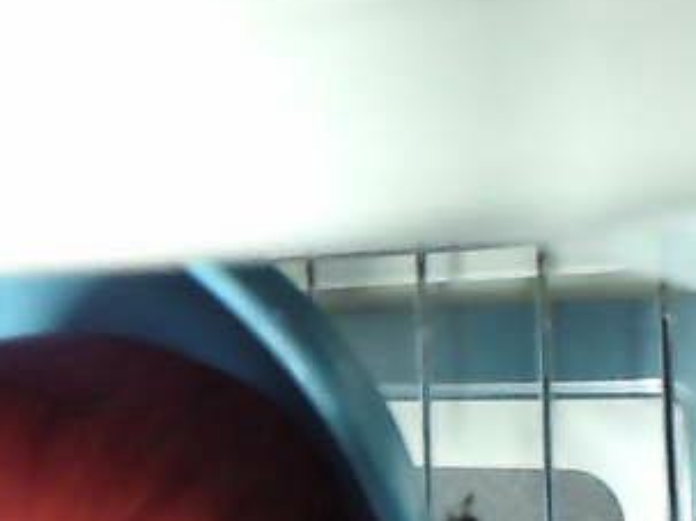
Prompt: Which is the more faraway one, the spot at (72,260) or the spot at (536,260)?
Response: The spot at (536,260)

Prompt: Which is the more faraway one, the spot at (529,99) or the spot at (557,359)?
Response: The spot at (557,359)

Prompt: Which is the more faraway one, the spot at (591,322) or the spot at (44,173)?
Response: The spot at (591,322)

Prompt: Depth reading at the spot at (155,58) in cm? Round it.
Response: About 7 centimetres

